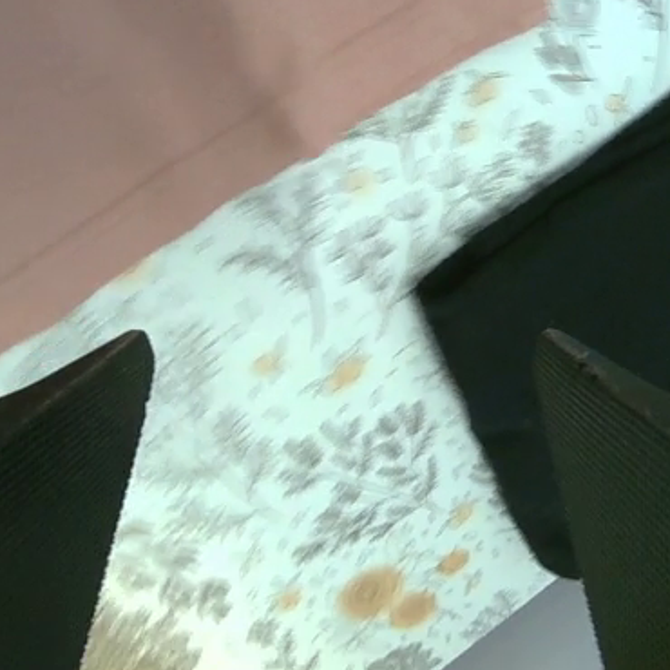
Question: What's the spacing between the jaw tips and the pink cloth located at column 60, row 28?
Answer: ~153 millimeters

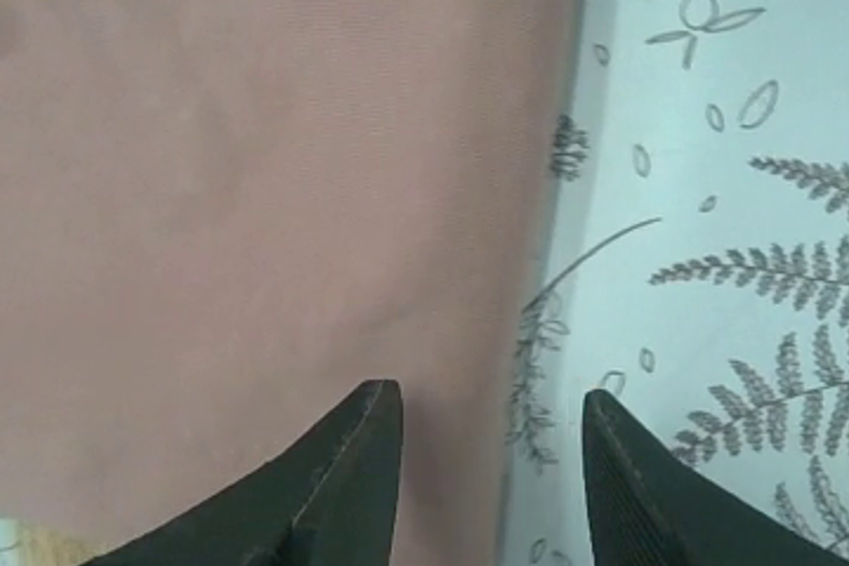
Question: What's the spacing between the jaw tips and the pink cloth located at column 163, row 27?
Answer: ~94 millimeters

